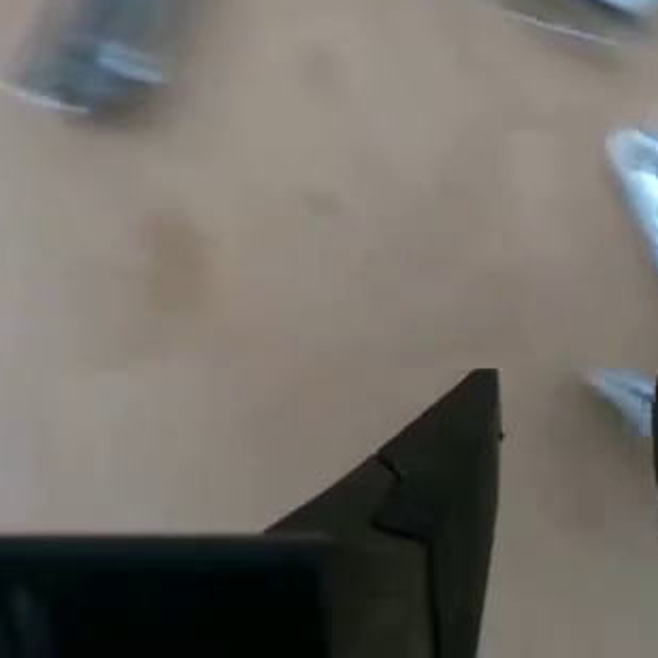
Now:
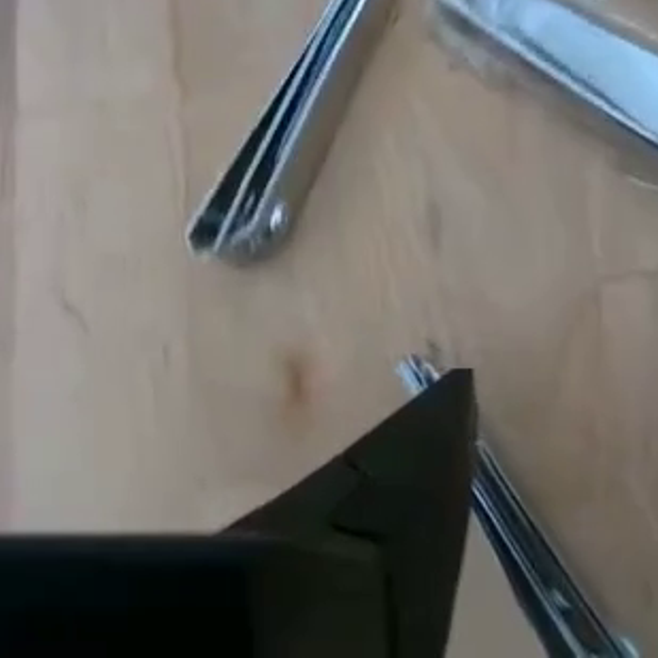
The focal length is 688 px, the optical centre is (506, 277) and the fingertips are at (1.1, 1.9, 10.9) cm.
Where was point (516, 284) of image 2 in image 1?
[409, 133]
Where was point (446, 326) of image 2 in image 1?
[335, 181]
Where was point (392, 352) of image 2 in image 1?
[279, 212]
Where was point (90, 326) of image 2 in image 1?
out of view
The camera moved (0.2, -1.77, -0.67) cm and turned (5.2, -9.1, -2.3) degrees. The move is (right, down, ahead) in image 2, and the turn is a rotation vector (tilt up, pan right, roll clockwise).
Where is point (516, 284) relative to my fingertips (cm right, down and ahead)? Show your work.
Same point in image 1: (409, 133)
Lens distortion: small
Without the rotation = (409, 133) rotated by (-5.2, 9.1, 2.3) degrees = (524, 197)
Shift in y = 197 - 284 = -87 px
Pixels from centre = 197 - 277 = -80 px
Depth = (focal length · move down - pixels from centre · move ahead) / shift = (688 · (-1.77) - (-80) · (-0.67)) / (-87) = (-1217.76 - 53.6) / (-87) = -1271.36 / (-87) = 14.6 cm
Right of the camera = (x - centre x) · depth / focal length = (516 - 506) · 14.6 / 688 = 0.2 cm
Down from the camera = (y - centre y) · depth / focal length = (284 - 277) · 14.6 / 688 = 0.1 cm
Offset = (right, down, depth) - fingertips = (0.2, 0.1, 14.6) - (1.1, 1.9, 10.9) = (-0.9, -1.8, 3.7) cm
Would closing now pinch that exact spot? no
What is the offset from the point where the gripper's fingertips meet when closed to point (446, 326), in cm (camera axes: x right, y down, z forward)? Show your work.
Same point in image 1: (335, 181)
Lens distortion: small
Without the rotation = (335, 181) rotated by (-5.2, 9.1, 2.3) degrees = (451, 241)
Shift in y = 241 - 326 = -85 px
Pixels from centre = 241 - 277 = -36 px
Depth = (focal length · move down - pixels from centre · move ahead) / shift = (688 · (-1.77) - (-36) · (-0.67)) / (-85) = (-1217.76 - 24.12) / (-85) = -1241.88 / (-85) = 14.6 cm
Right of the camera = (x - centre x) · depth / focal length = (446 - 506) · 14.6 / 688 = -1.3 cm
Down from the camera = (y - centre y) · depth / focal length = (326 - 277) · 14.6 / 688 = 1.0 cm
Offset = (right, down, depth) - fingertips = (-1.3, 1.0, 14.6) - (1.1, 1.9, 10.9) = (-2.4, -0.9, 3.7) cm
Would closing now pinch that exact spot? no
